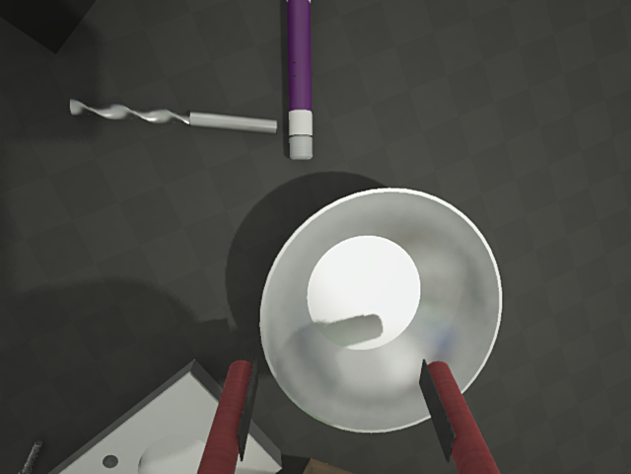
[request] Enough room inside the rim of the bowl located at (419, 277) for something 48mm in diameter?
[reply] yes
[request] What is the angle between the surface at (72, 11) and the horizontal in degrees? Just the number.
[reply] 90
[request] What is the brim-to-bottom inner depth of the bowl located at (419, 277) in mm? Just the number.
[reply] 30
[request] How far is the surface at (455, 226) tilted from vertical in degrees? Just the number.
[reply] 19
